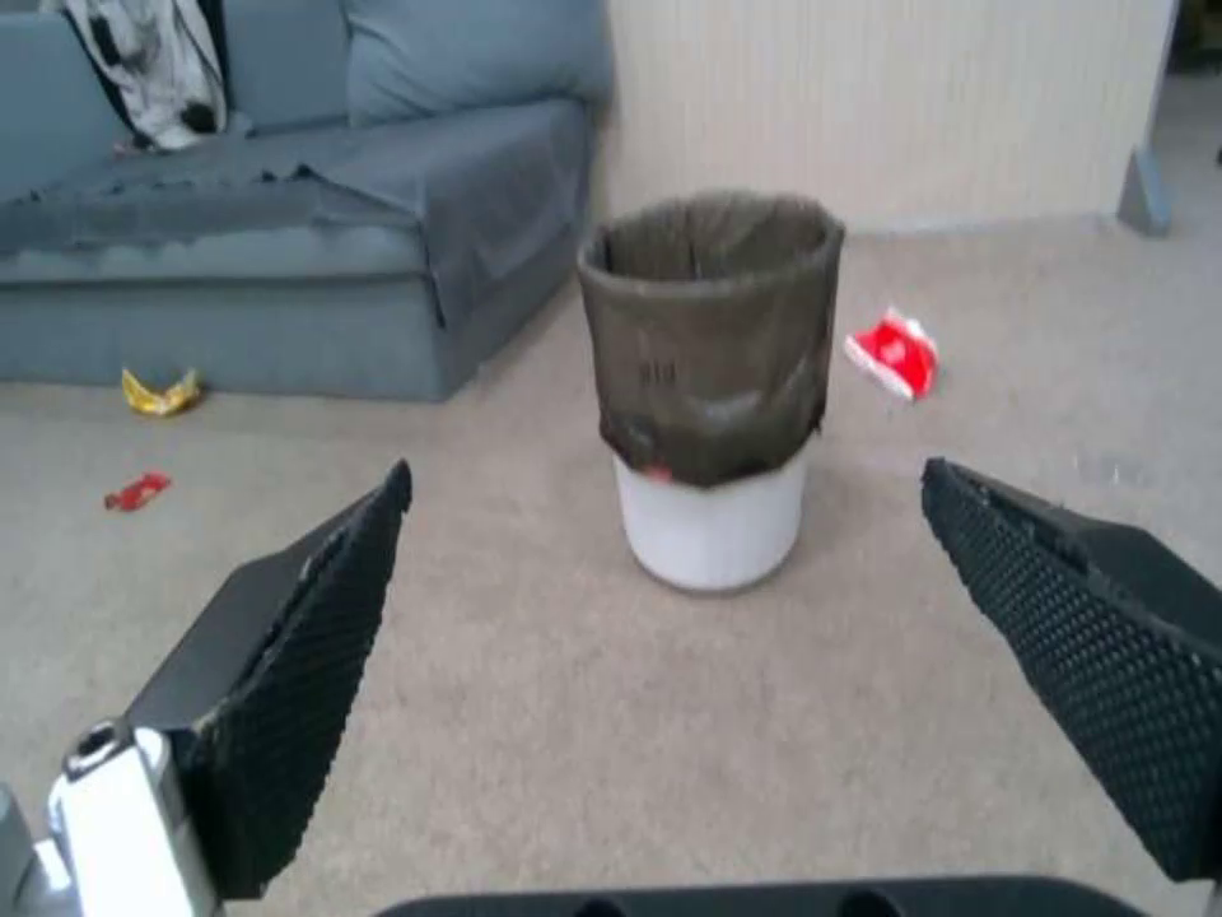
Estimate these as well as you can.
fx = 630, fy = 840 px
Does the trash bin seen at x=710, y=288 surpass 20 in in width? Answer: No.
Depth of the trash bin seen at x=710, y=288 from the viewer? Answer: Approximately 54.2 cm.
